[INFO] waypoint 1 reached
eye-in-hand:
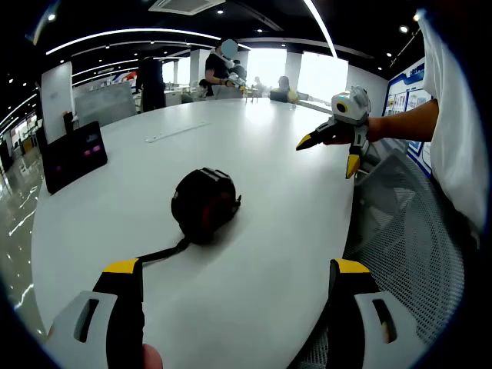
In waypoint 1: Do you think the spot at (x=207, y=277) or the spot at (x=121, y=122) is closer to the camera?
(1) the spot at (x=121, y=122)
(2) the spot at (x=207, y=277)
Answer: (2)
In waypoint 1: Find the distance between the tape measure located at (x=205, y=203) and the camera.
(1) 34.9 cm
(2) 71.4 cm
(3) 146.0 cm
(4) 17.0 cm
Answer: (4)
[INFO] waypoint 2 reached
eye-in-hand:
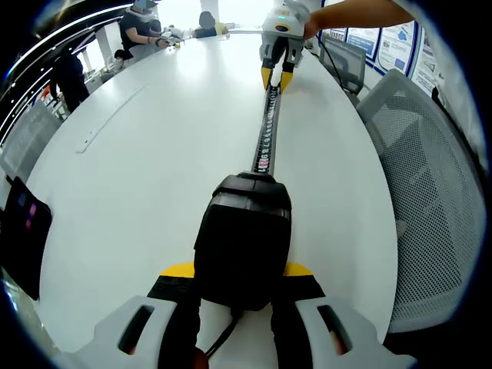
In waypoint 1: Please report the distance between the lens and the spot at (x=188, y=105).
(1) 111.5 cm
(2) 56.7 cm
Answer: (1)
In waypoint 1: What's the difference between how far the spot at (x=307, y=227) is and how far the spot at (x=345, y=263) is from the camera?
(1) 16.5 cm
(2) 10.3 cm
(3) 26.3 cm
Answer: (1)
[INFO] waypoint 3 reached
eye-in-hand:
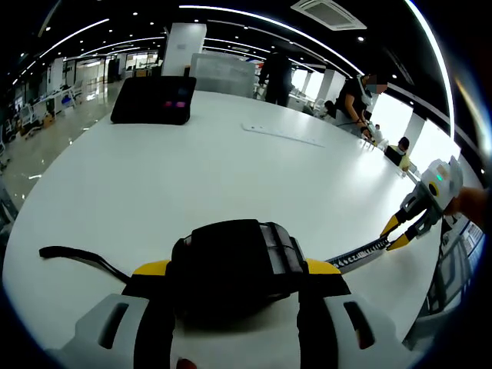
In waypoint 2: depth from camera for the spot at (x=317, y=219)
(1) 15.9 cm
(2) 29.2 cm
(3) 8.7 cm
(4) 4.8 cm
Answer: (1)
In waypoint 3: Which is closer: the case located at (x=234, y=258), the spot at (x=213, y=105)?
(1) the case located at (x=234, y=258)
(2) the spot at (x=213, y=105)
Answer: (1)
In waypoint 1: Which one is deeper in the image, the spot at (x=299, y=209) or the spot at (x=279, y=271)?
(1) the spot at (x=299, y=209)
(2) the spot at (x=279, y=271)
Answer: (1)
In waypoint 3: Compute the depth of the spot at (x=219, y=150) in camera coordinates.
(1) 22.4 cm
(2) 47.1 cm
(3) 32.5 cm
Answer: (3)
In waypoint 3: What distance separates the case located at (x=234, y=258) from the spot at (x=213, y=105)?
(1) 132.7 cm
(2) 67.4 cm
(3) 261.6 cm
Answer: (2)
